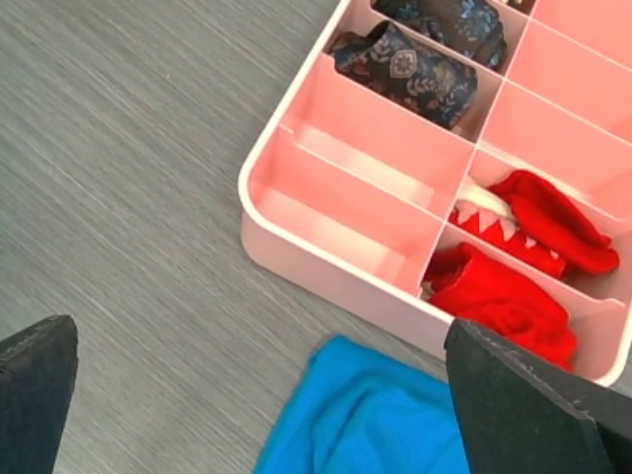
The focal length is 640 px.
Let me know the depth of the point at x=109, y=129.
Answer: 42.9 cm.
Tell me how far into the scene the point at x=233, y=171 sits, measured from the camera.
Answer: Its depth is about 43.8 cm.
Which one is less deep in the scene, the point at x=277, y=202 or the point at x=436, y=301?
Answer: Closer: the point at x=436, y=301
Distance from camera: which is greater, the point at x=194, y=252 or the point at x=252, y=168?
Answer: I think the point at x=194, y=252.
